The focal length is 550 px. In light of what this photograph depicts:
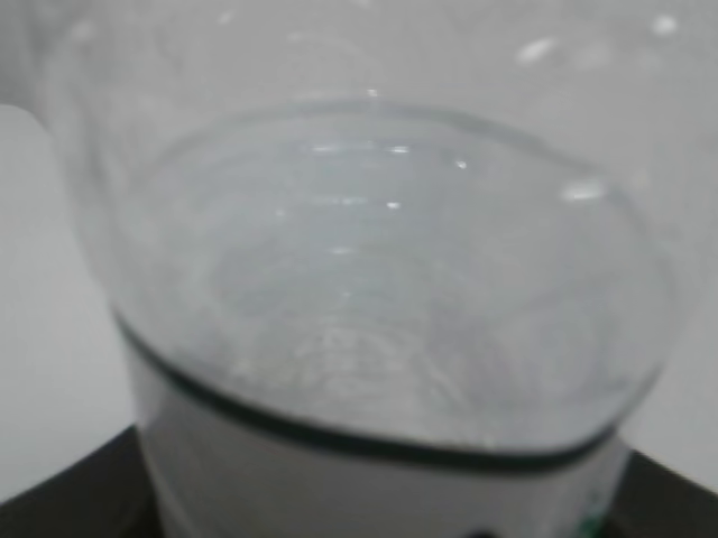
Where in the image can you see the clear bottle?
[371, 279]

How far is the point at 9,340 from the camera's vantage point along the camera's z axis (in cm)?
46.3

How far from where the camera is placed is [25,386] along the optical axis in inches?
16.99

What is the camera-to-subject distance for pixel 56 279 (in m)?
0.546

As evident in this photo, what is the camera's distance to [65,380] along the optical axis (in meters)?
0.449

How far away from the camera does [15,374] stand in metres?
0.436

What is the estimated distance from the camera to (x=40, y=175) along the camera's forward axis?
0.699m

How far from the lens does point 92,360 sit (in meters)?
0.477

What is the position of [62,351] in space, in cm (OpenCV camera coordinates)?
(-25.5, 8.8, 47.4)

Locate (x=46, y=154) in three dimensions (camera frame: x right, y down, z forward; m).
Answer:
(-0.427, -0.128, 0.753)

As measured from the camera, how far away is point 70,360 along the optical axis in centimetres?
46.8
